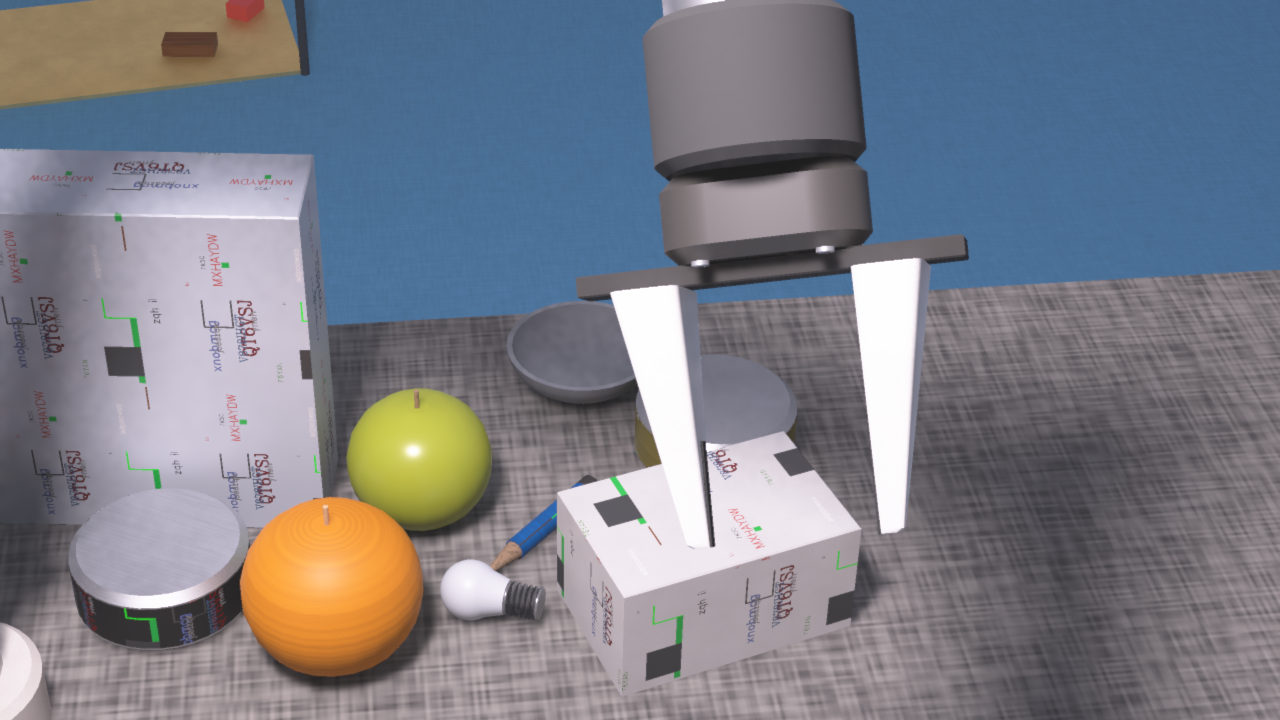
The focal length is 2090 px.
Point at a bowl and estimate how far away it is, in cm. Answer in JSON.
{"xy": [572, 352], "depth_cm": 118.0}
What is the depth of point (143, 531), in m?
1.005
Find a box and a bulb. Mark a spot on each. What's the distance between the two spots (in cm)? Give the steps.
Box: at (706, 594), depth ≈ 95.7 cm
Bulb: at (488, 593), depth ≈ 99.5 cm
Offset in the image plane ≈ 10.2 cm
Depth offset = 99.5 − 95.7 = 3.8 cm
Distance = √(offset in the image plane² + depth offset²) = √(10.2² + 3.8²) = 10.9 cm
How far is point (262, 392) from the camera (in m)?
1.009
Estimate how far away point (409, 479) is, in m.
1.020
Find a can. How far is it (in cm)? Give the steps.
Location: (159, 568)
Edges: (69, 569), (242, 569)
Apparent span = 242 − 69 = 173 px
Physical span ≈ 8.1 cm
Depth = focal length × physical span ÷ apparent span = 2090 × 8.1 ÷ 173 = 97.9 cm
